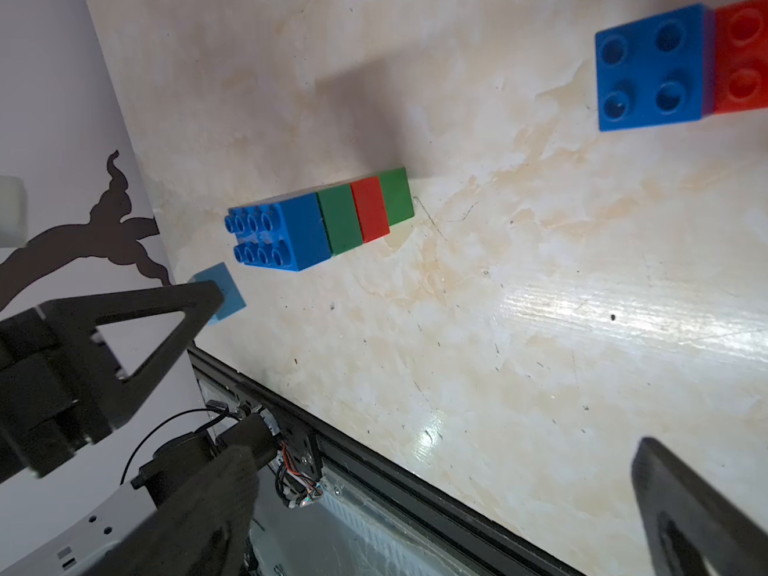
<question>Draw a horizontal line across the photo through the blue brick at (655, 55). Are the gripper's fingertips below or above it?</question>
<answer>Below.</answer>
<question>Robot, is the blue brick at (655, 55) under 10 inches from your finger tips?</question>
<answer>Yes.</answer>
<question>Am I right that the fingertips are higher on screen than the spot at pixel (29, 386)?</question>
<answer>No.</answer>
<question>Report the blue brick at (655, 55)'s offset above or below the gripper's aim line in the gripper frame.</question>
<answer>3.3 inches up.</answer>
